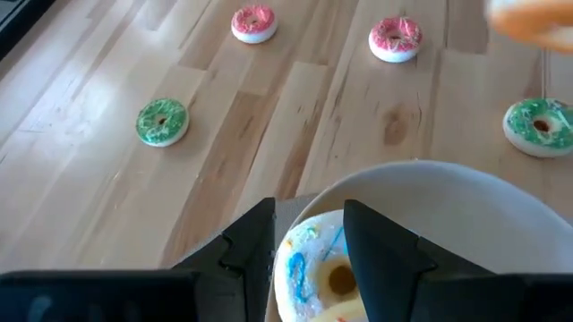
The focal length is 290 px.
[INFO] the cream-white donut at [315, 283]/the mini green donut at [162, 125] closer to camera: The cream-white donut
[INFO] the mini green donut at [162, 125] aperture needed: 4.9 centimeters
